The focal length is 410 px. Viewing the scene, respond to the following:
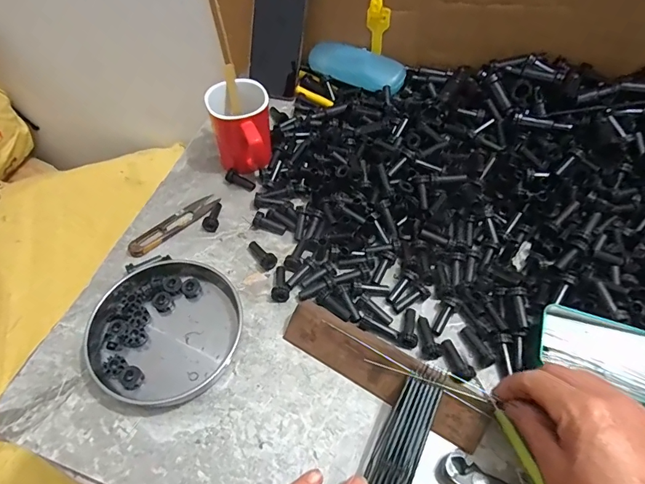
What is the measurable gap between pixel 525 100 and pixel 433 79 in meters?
0.12

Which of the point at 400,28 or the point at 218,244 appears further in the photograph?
the point at 400,28

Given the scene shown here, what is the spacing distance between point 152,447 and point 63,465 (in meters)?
0.08

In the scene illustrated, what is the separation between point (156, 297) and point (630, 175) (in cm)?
54.2

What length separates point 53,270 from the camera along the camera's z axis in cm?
83.7

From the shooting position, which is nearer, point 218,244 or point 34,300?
point 218,244

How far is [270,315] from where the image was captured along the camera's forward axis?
41.0 cm

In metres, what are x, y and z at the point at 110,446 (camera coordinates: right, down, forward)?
(-0.180, 0.173, 0.334)

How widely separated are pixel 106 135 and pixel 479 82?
1146 millimetres

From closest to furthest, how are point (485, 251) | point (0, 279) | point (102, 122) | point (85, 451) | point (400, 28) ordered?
point (85, 451) → point (485, 251) → point (400, 28) → point (0, 279) → point (102, 122)

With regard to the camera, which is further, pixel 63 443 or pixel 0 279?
pixel 0 279

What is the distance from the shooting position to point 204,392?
0.36 m

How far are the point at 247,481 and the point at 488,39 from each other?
62.1 cm

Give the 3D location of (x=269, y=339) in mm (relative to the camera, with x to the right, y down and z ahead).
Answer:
(-52, 94, 394)

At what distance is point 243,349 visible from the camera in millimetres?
387

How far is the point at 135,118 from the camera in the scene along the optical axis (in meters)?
1.25

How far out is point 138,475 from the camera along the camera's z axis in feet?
1.06

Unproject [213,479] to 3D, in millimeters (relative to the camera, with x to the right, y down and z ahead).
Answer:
(-88, 190, 323)

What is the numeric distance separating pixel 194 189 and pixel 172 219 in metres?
0.06

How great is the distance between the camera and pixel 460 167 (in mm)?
485

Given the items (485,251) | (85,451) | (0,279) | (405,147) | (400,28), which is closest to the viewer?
(85,451)

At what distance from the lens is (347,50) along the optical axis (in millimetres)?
634

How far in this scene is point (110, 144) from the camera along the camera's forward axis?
128.9 centimetres
